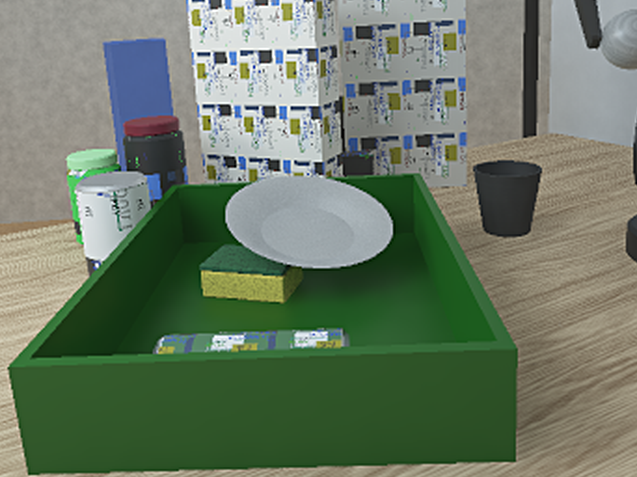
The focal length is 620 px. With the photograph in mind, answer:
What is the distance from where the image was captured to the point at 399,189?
74.3cm

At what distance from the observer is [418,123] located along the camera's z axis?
0.91 m

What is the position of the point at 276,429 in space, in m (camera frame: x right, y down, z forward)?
(-0.025, 0.113, 0.393)

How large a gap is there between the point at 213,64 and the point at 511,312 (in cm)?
48.6

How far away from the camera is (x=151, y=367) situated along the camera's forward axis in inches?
14.97

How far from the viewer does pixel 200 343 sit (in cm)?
43.5

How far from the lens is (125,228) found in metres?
0.65

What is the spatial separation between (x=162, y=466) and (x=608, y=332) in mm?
361

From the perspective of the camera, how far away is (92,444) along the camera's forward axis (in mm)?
400

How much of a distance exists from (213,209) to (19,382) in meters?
0.39

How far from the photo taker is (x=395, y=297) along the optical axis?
604 millimetres

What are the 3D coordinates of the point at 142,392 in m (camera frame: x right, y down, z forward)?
(-0.105, 0.090, 0.386)

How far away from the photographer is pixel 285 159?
0.80 m

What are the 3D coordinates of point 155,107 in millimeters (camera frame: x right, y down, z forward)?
(-529, -426, 1979)

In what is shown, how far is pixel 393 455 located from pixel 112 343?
0.26 metres

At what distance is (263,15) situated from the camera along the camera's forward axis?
0.74 m

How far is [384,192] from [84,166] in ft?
1.19
